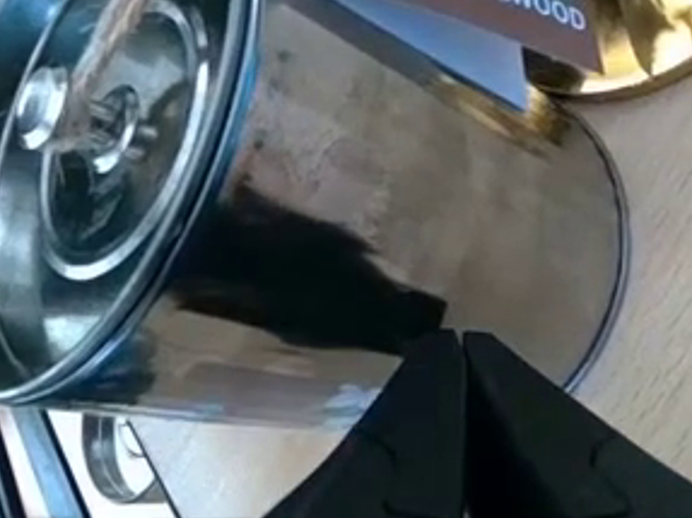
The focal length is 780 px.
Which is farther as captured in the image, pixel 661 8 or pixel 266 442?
pixel 266 442

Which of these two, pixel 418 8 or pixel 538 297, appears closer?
pixel 418 8

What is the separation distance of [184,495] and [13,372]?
0.375 feet

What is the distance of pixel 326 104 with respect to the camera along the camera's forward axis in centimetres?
9.1

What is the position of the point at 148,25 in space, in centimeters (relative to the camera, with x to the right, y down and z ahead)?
(-2.4, -2.9, 9.6)

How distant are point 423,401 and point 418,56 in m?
0.04

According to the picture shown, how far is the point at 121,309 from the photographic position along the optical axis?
90 millimetres

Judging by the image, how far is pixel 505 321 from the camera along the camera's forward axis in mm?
120

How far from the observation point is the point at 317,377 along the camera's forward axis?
10.9 centimetres

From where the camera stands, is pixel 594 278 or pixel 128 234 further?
pixel 594 278

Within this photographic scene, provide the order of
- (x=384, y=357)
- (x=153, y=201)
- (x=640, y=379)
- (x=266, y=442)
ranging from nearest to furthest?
(x=153, y=201)
(x=384, y=357)
(x=640, y=379)
(x=266, y=442)

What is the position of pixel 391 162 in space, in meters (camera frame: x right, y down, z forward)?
(0.006, -0.012, 0.099)

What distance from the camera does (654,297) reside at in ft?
0.43

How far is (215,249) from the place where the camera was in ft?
0.29

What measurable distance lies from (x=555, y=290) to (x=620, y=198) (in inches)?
1.06

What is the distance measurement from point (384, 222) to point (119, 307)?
3.4cm

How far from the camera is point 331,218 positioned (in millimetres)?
95

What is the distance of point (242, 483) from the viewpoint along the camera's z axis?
0.628ft

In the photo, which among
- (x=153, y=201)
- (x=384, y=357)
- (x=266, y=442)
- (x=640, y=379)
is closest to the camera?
(x=153, y=201)

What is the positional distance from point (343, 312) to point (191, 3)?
42 mm

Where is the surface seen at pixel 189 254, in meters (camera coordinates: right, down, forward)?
(-0.017, -0.001, 0.087)

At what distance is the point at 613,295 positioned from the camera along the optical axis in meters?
0.14
